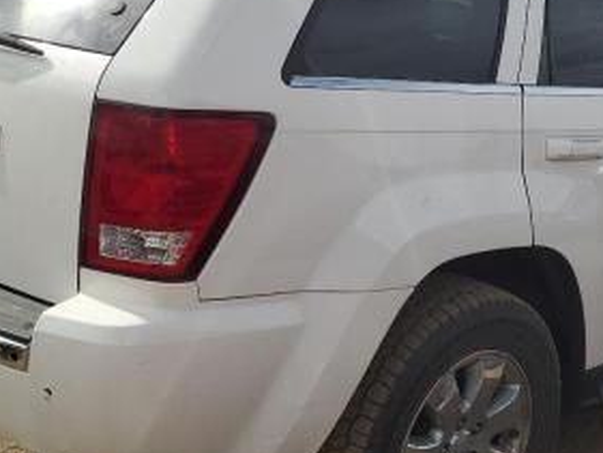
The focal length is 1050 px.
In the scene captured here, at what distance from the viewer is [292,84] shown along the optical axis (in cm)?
229

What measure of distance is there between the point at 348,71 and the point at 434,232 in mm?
435

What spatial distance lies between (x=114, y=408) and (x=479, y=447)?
1.09m

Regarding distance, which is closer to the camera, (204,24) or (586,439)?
(204,24)

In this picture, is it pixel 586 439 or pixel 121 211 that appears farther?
pixel 586 439

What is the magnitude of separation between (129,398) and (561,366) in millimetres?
1494

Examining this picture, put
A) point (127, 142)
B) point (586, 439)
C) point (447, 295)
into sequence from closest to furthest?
point (127, 142) < point (447, 295) < point (586, 439)

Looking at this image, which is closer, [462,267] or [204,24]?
[204,24]

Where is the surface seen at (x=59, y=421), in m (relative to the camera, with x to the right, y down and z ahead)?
(-0.50, 0.41, 2.31)

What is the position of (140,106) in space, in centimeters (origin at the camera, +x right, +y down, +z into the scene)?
(-32, -25, 217)

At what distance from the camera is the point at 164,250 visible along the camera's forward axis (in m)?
2.21

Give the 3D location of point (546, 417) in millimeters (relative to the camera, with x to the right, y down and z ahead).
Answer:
(703, 549, 2991)

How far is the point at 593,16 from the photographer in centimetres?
305

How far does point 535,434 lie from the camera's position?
2.98 meters

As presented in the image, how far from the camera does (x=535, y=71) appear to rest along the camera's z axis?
2.82 metres

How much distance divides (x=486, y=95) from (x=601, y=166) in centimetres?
50

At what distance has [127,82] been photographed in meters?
2.19

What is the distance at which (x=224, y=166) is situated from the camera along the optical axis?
86.8 inches

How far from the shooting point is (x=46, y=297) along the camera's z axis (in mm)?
2372

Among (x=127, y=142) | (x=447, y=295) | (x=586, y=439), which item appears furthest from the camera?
(x=586, y=439)

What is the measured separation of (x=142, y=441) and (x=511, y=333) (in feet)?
3.41

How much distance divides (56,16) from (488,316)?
128cm

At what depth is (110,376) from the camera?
221cm
